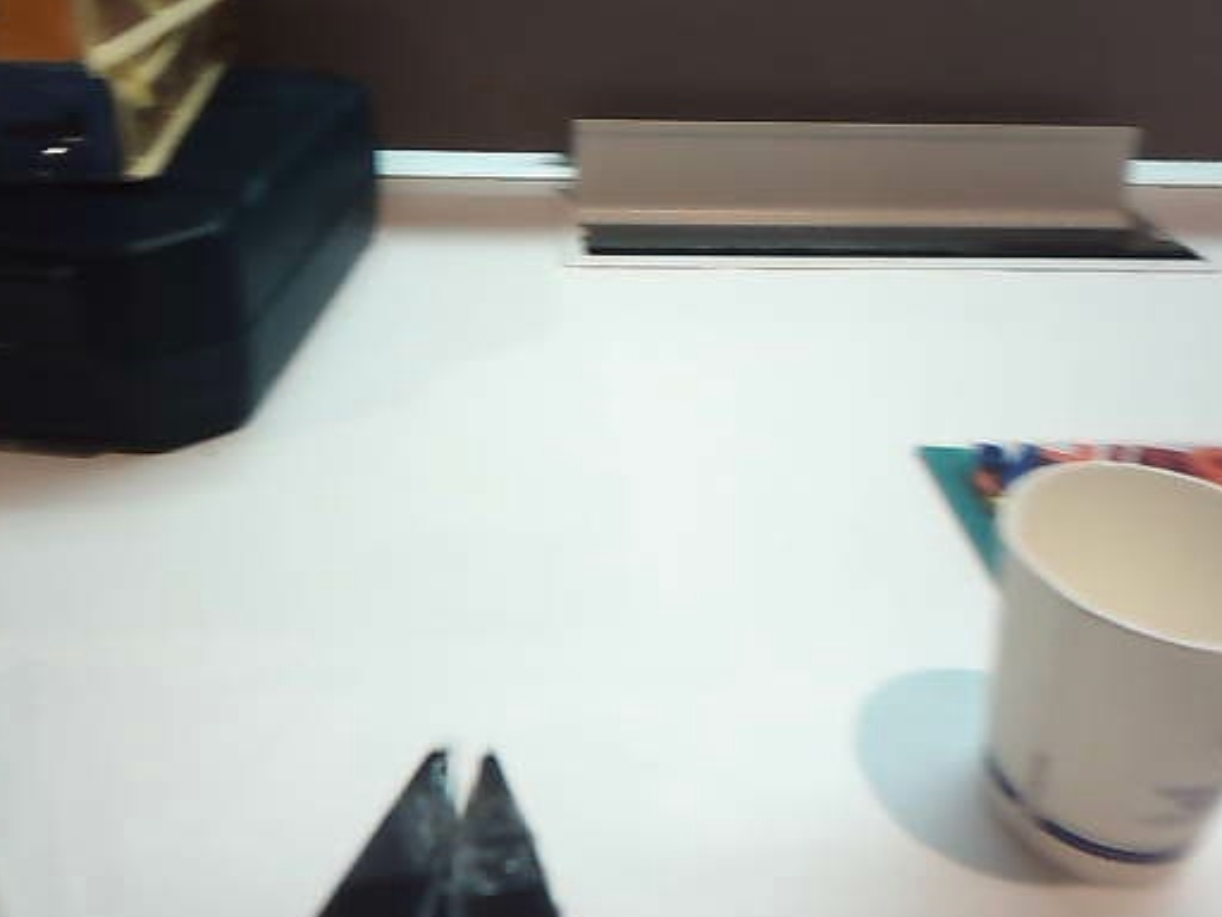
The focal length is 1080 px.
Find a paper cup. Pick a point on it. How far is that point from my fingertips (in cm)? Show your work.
Where the fingertips would meet: at (458, 797), depth ≈ 9.5 cm
Paper cup: at (1151, 586), depth ≈ 28.6 cm
Ahead = object depth - fingertip depth = 28.6 - 9.5 = 19.1 cm
Right of the fingertips ≈ 16.3 cm
Down from the fingertips ≈ 2.1 cm
Straight-line distance = sqrt(ahead^2 + right^2 + down^2) = sqrt(19.1^2 + 16.3^2 + 2.1^2) = 25.2 cm
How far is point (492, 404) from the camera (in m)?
0.473
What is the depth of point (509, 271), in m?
0.606
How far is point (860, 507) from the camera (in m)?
0.413
